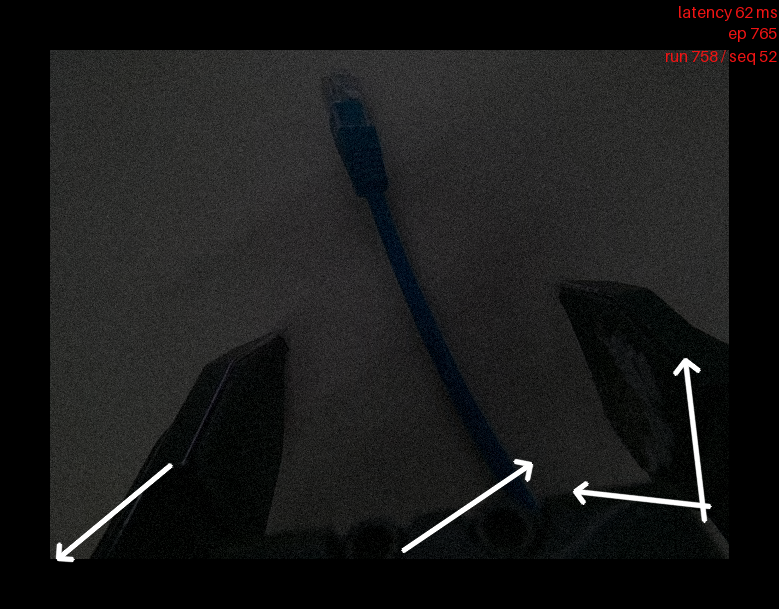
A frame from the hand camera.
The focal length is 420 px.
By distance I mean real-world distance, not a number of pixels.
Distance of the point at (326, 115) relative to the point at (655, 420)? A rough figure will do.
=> Approximately 0.11 meters
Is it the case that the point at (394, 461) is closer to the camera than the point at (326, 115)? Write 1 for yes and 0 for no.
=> 1
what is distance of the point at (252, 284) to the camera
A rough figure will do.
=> Approximately 0.11 meters
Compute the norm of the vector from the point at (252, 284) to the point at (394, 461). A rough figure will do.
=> Approximately 0.06 meters
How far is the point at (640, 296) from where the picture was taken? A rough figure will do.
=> Approximately 0.07 meters
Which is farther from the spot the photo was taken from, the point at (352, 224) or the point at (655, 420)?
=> The point at (352, 224)
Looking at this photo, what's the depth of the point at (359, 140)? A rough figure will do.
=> Approximately 0.11 meters
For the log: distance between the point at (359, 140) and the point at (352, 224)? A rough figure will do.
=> Approximately 0.02 meters
